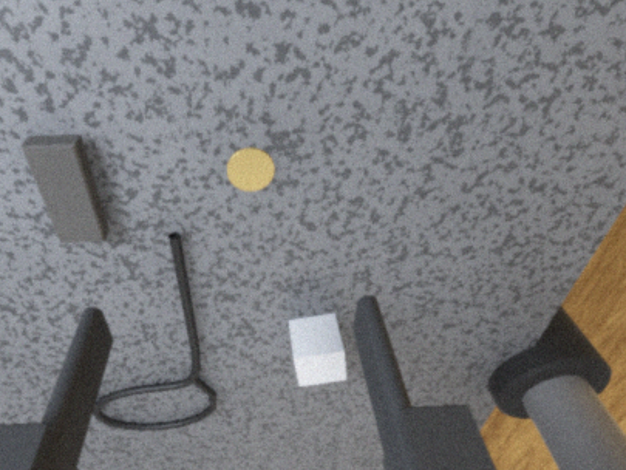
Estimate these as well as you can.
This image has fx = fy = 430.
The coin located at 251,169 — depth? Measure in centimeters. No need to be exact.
22 centimetres
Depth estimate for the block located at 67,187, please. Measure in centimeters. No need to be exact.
20 centimetres
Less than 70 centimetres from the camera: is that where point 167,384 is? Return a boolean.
true
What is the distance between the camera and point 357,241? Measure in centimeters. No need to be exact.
27 centimetres
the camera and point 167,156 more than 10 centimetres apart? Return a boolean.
true
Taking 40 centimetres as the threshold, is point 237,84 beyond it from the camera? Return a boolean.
false
